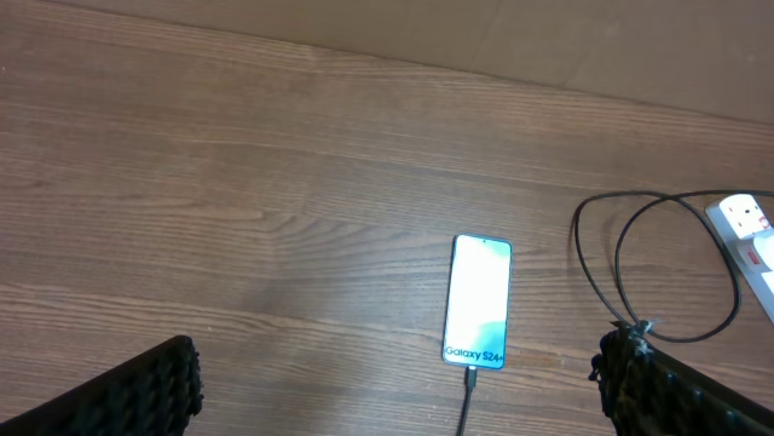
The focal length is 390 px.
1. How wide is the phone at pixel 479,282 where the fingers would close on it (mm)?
Approximately 75 mm.
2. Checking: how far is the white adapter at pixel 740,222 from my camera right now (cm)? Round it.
53 cm from the camera.
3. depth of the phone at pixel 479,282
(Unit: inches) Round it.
About 19 in from the camera.
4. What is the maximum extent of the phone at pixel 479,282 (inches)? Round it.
About 6 in.
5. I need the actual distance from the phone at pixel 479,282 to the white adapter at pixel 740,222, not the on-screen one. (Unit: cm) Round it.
Around 37 cm.
